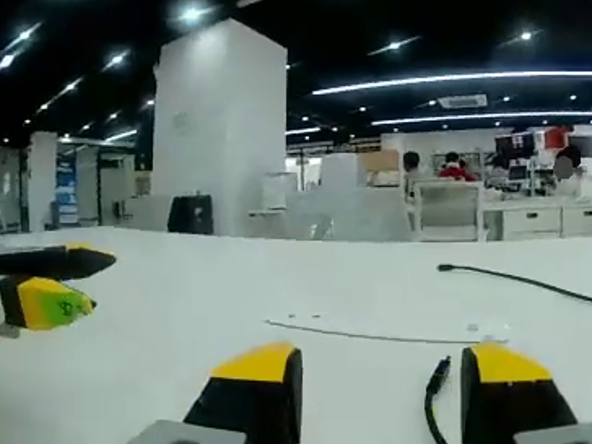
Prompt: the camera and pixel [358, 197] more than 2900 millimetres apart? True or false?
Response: False

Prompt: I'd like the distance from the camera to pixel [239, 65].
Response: About 295.3 centimetres

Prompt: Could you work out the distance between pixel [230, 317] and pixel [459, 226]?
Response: About 196.1 centimetres

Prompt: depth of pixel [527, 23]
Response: About 289.9 centimetres

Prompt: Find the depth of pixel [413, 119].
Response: About 487.1 centimetres

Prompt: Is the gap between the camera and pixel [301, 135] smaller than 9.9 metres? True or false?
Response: True

